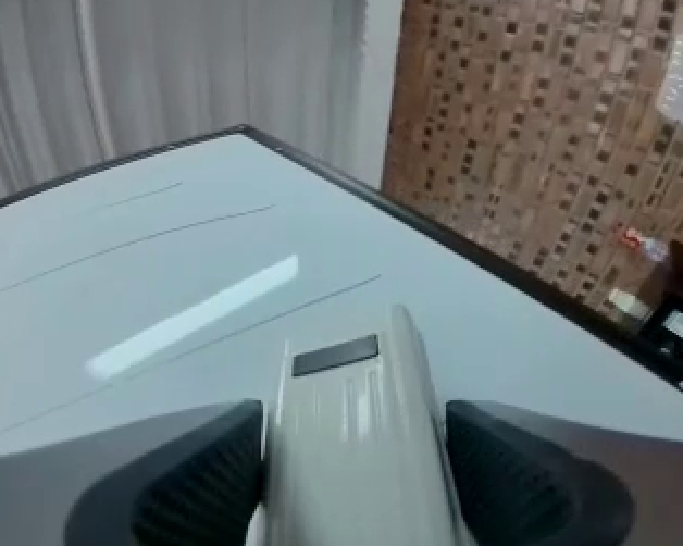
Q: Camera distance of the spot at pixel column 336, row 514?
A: 7.9 centimeters
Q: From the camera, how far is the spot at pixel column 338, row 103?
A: 206.3 centimeters
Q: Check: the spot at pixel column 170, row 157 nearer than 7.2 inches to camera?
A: no
